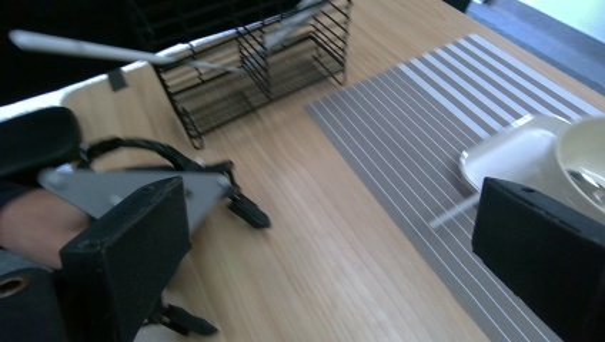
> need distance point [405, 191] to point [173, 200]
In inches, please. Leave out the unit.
10.8
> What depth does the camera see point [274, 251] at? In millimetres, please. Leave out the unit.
285
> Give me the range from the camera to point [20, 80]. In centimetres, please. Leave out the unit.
99.7
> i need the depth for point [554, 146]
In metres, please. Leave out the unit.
0.258
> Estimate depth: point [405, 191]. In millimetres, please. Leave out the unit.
315
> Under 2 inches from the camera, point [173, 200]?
No.
